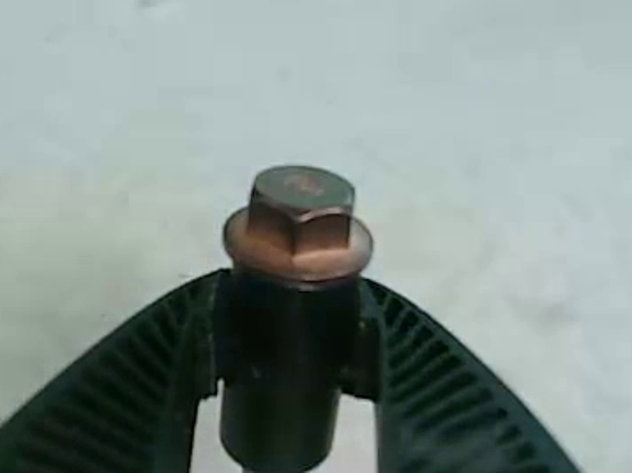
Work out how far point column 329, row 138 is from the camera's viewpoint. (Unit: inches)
approximately 11.7 in

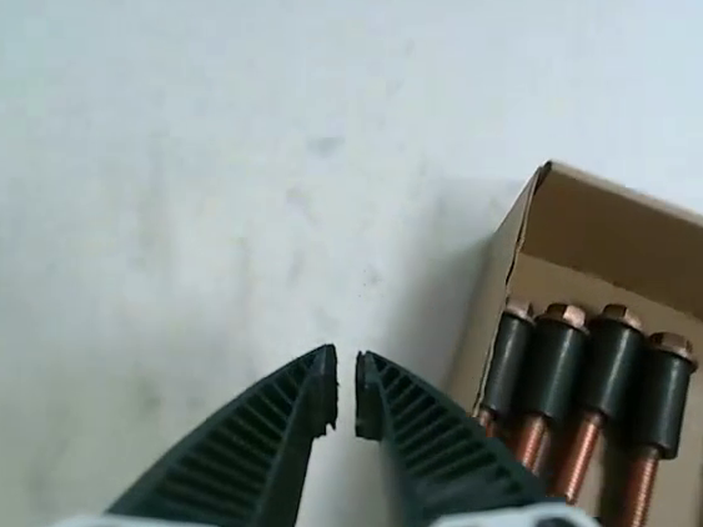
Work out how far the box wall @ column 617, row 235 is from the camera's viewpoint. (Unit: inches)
approximately 8.5 in

